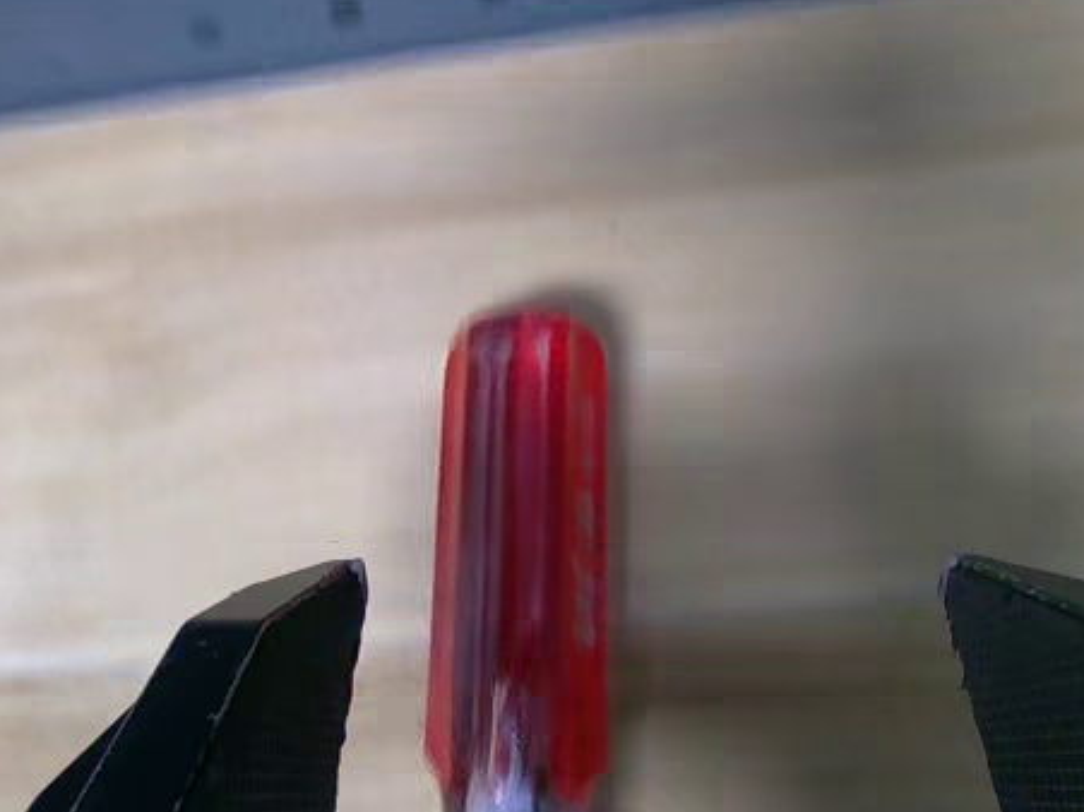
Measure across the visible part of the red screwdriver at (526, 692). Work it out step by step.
Physical size ≈ 2.4 cm
Edge pixels: (429, 691), (607, 694)
Size in the image = √((607 − 429)² + (694 − 691)²) = 178 px
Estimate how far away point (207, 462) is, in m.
0.160
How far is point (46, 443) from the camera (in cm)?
16.7
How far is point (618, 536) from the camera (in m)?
0.147
